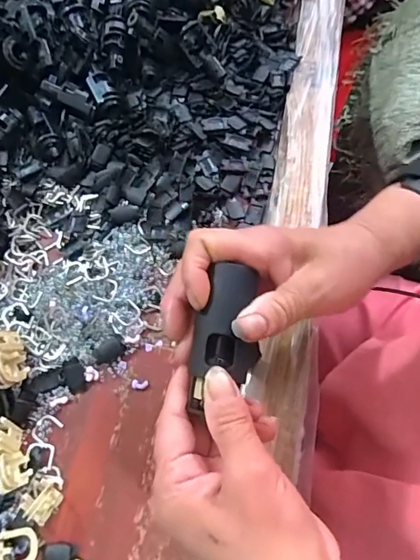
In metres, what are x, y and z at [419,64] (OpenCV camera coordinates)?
(0.191, -0.198, 0.403)

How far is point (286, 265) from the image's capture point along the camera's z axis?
23.2cm

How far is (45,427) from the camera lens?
11.79 inches

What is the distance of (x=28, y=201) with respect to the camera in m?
0.360

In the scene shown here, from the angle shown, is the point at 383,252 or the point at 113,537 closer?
the point at 383,252

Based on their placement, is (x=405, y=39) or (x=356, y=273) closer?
(x=356, y=273)

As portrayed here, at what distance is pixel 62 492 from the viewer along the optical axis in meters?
0.283

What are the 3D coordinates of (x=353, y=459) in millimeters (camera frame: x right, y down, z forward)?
(114, 143, 358)

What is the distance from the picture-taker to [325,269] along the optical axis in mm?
230

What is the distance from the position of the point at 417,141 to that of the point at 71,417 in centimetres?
36.8

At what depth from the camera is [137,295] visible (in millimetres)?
329

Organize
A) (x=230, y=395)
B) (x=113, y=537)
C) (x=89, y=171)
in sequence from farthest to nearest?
(x=89, y=171), (x=113, y=537), (x=230, y=395)

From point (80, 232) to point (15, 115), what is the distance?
129 mm

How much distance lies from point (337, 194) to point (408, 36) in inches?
6.31

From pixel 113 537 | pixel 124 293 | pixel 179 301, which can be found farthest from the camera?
pixel 124 293

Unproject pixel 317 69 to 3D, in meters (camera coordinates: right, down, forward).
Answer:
(0.101, -0.200, 0.410)

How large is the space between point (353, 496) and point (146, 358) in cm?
17.9

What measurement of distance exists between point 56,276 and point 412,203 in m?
0.255

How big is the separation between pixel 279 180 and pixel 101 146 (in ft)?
0.509

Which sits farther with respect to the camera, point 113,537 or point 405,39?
point 405,39

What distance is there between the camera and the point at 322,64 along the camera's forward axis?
0.414 meters

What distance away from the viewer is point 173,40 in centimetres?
38.0

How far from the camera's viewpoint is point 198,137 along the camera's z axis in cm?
37.6
